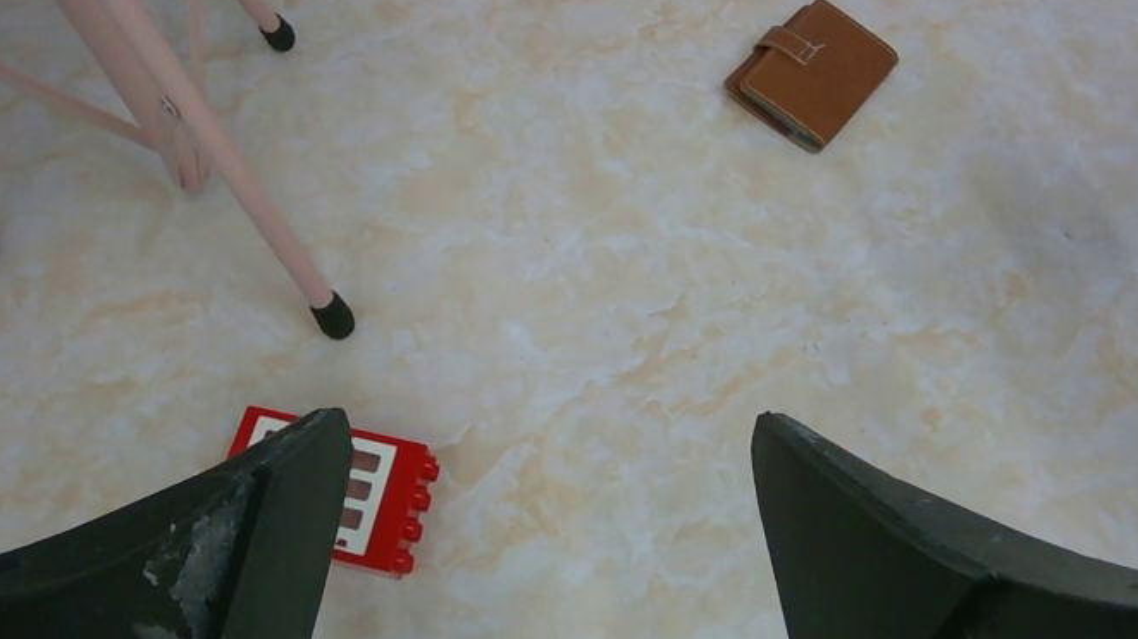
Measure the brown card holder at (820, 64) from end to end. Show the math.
True size ~ 8.1 cm
Opposite edges: (766, 33), (856, 110)
Size in pixels = sqrt((856 - 766)**2 + (110 - 33)**2) = 118 px
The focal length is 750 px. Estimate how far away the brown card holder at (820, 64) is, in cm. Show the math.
Depth = focal length * true size / size in pixels = 750 * 8.1 / 118 = 51.5 cm
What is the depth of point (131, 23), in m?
0.285
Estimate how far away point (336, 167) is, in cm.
48.4
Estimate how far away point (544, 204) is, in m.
0.475
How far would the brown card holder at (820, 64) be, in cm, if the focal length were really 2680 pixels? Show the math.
Depth = focal length * true size / size in pixels = 2680 * 8.1 / 118 = 184.0 cm
